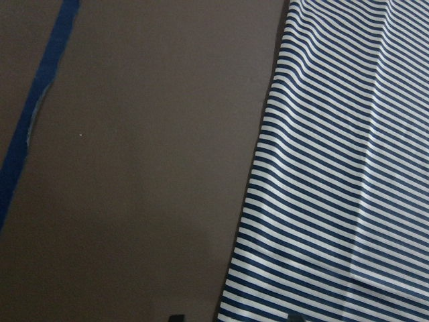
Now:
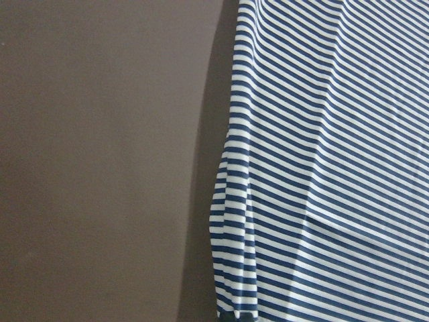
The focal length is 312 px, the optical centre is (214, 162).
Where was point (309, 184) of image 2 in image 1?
[353, 247]
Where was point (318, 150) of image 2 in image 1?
[360, 213]
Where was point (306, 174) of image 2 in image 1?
[350, 237]
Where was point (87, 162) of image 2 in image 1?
[152, 237]
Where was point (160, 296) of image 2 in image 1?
out of view
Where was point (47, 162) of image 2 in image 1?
[118, 240]
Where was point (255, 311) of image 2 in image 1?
out of view
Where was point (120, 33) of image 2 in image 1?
[178, 115]
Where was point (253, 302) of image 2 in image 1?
out of view
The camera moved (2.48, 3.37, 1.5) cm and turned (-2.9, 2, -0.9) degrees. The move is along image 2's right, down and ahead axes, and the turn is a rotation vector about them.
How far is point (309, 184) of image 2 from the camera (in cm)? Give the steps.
Match in image 1: (353, 247)
Lens distortion: small
With the camera's turn undone = (353, 247) rotated by (2.9, -2, 0.9) degrees = (337, 231)
Shift in y = 231 − 184 = 47 px
Pixels from centre = 231 − 162 = 69 px
Depth = (focal length × move down − pixels from centre × move ahead) ÷ shift = (312 × 3.37 − 69 × 1.5) ÷ 47 = (1051.44 − 103.5) ÷ 47 = 947.94 ÷ 47 = 20.2 cm
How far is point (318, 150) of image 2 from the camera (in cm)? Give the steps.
Match in image 1: (360, 213)
Lens distortion: small
With the camera's turn undone = (360, 213) rotated by (2.9, -2, 0.9) degrees = (345, 198)
Shift in y = 198 − 150 = 48 px
Pixels from centre = 198 − 162 = 36 px
Depth = (focal length × move down − pixels from centre × move ahead) ÷ shift = (312 × 3.37 − 36 × 1.5) ÷ 48 = (1051.44 − 54) ÷ 48 = 997.44 ÷ 48 = 20.8 cm
